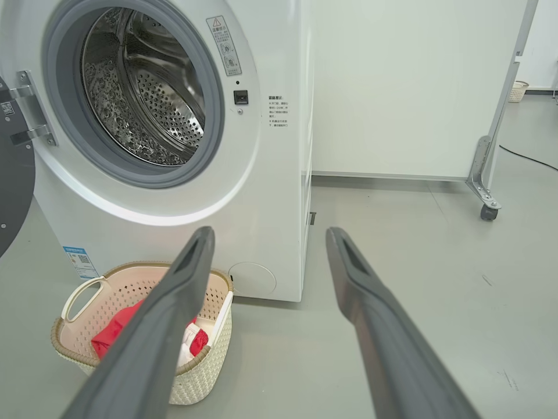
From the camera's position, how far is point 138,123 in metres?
0.79

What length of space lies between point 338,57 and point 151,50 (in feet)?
1.78

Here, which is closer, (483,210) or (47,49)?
(47,49)

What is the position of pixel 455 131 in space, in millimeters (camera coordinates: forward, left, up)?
(960, -569, 251)

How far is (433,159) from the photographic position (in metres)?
1.03

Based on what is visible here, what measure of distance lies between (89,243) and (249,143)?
1.489 ft

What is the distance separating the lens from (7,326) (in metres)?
0.61

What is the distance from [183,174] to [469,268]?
739 millimetres

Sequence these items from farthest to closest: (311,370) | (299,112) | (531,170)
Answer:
(531,170), (311,370), (299,112)

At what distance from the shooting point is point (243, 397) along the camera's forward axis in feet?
1.60

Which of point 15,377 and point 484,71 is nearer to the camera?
point 15,377

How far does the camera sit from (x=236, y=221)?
20.73 inches

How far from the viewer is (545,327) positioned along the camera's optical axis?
60.4cm

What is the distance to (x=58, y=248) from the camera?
856mm

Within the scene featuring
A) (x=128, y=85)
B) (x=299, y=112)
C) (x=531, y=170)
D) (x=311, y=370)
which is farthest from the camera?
(x=531, y=170)

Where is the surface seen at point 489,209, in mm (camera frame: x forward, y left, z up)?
(923, -650, 1)

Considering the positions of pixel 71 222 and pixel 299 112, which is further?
pixel 71 222

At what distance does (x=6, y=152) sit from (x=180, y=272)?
1.805ft

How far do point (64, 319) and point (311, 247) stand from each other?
0.60 meters

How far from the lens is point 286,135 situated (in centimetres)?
42.9

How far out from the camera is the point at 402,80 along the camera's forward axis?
896 millimetres

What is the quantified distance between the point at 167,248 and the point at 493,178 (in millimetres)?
1287

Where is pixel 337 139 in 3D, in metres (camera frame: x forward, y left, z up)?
(1.042, -0.207, 0.250)
